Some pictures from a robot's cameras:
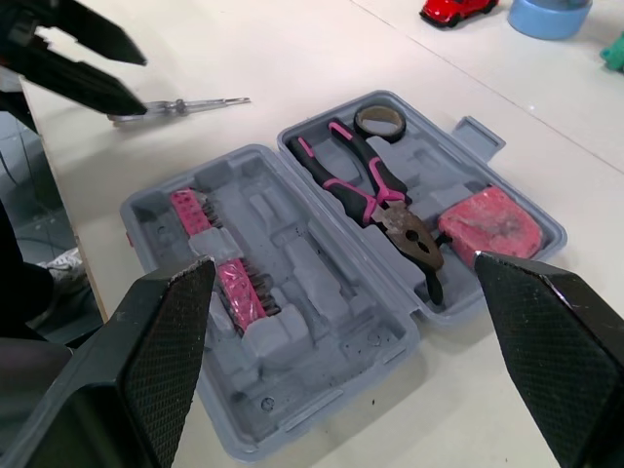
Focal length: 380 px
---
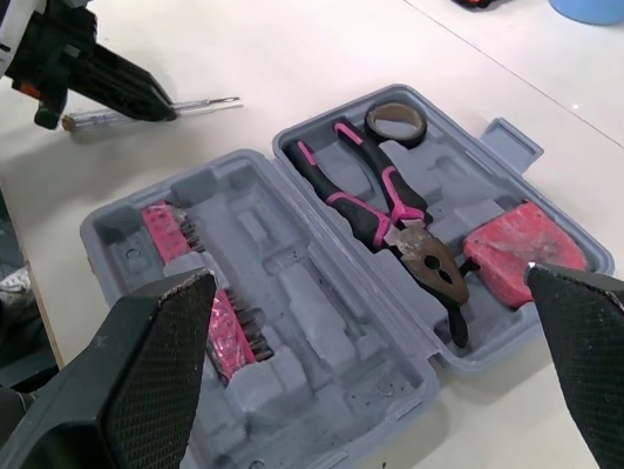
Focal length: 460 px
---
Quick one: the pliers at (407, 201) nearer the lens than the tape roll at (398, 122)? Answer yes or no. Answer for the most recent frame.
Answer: yes
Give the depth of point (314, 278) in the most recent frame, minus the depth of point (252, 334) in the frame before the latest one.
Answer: 1.6 inches
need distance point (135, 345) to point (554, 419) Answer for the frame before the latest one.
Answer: approx. 3.0 inches
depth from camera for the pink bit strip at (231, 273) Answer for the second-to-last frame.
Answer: approx. 9.7 inches
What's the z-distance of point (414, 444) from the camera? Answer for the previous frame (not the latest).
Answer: approx. 7.8 inches
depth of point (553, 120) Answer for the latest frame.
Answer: approx. 13.5 inches
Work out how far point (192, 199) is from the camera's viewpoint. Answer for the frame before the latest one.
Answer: approx. 11.1 inches
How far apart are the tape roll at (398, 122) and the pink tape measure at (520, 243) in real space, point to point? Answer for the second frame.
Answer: approx. 5.1 inches
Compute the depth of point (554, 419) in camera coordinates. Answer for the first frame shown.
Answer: approx. 2.8 inches
